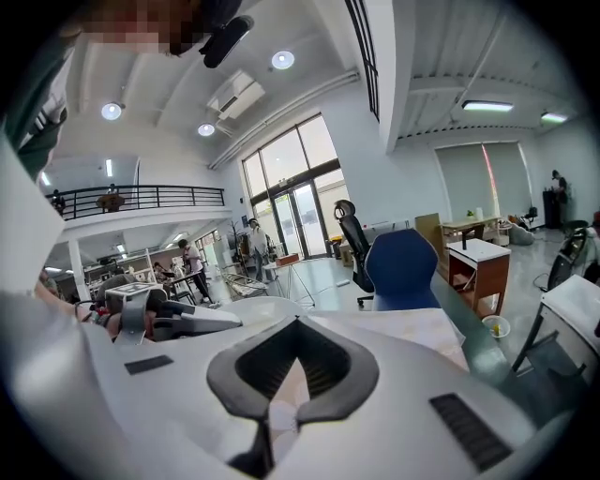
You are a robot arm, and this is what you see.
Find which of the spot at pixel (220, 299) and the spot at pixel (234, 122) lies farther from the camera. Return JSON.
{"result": "spot at pixel (234, 122)"}
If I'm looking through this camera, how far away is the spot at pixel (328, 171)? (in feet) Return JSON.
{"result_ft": 12.1}
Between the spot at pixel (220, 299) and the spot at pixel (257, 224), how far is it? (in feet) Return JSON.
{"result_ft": 6.0}
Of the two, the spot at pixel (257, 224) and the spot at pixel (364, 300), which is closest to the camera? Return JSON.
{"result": "spot at pixel (364, 300)"}
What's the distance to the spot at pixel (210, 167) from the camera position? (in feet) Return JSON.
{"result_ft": 15.6}
